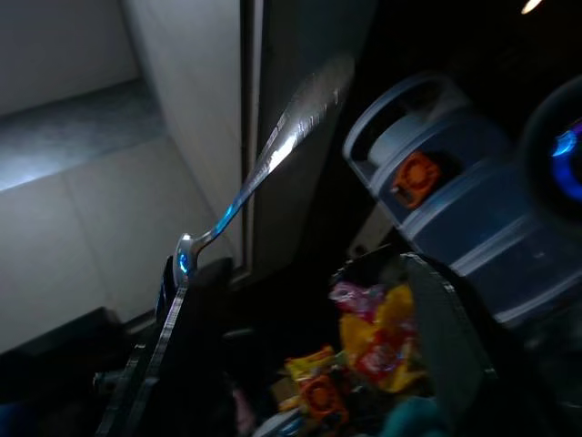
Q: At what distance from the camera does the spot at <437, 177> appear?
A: 51.6 cm.
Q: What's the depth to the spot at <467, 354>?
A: 7.1 cm.
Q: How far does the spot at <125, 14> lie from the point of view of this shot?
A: 104.9 cm.
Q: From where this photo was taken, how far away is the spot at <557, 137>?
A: 37.8 cm.
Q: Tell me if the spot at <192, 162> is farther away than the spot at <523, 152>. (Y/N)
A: Y.
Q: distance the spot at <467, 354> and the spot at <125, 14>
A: 124.9 cm.
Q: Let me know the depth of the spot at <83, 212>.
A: 110.9 cm.
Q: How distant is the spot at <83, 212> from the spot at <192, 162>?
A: 36.0 cm.
